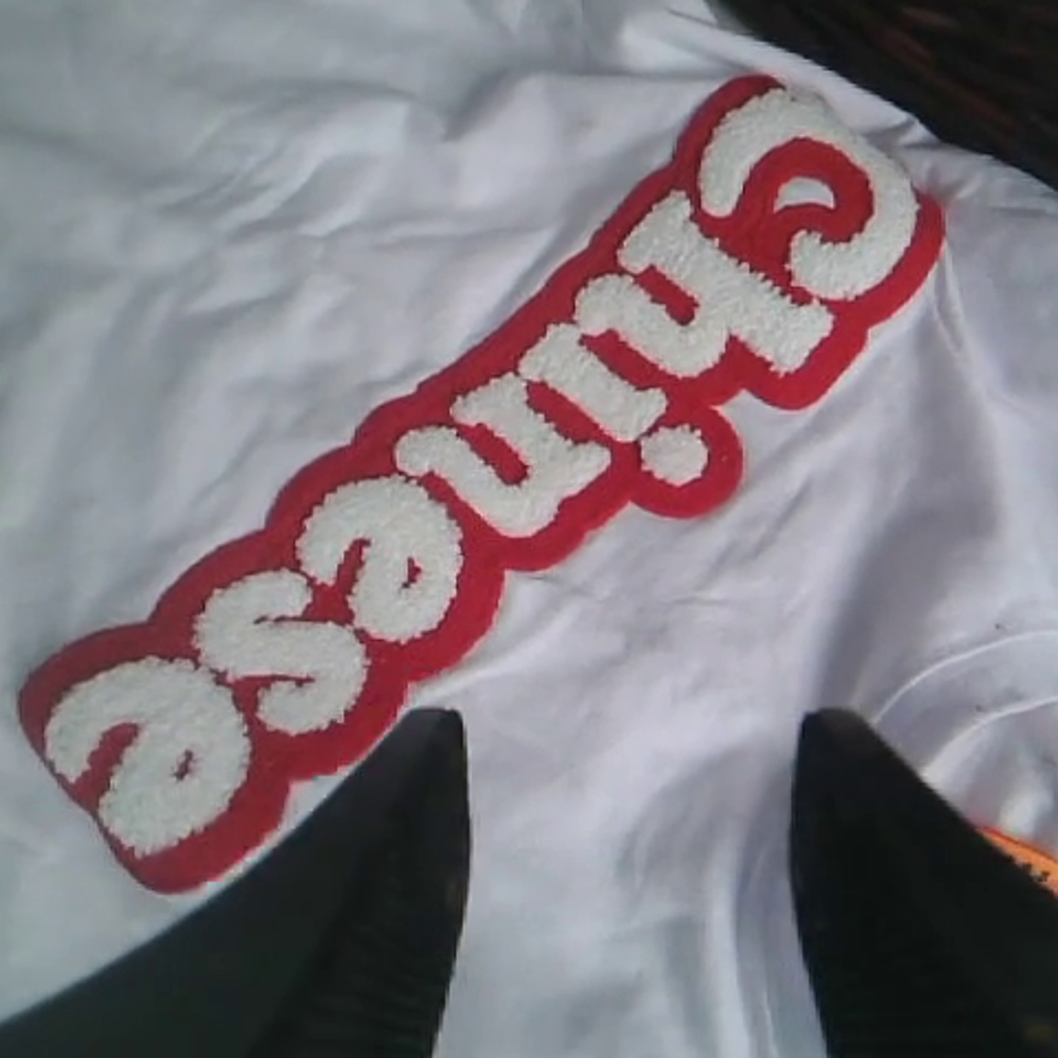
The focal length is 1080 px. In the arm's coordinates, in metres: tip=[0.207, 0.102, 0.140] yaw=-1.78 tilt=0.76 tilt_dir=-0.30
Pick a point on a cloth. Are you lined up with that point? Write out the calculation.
Cloth: pixel (995, 527)
Going straight down, the gripper lands at: (560, 872)
Gap right in the image ~ 0.119 m
Gap up in the image ~ 0.093 m
Image right, in the arm's axes = (cos(yaw), sin(yaw)) = (cos(-1.78), sin(-1.78)) = (-0.208, -0.978)
Image up, in the arm's axes = (-sin(yaw), cos(yaw)) = (0.978, -0.208)
Move = gap right * image right + gap up * image up = 0.119 * (-0.208, -0.978) + 0.093 * (0.978, -0.208) = (0.066, -0.136) m
Target = tip + move = (0.207, 0.102) + (0.066, -0.136) = (0.273, -0.034) m
Length of the move = sqrt(0.066**2 + (-0.136)**2) = 0.151 m
Lined up (within 0.02 m)? 0.151 >= 0.02, so no
